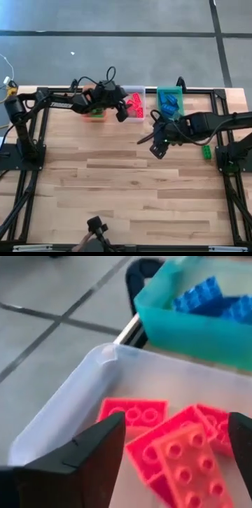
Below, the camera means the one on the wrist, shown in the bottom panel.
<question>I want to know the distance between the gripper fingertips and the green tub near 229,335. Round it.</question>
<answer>14 cm</answer>
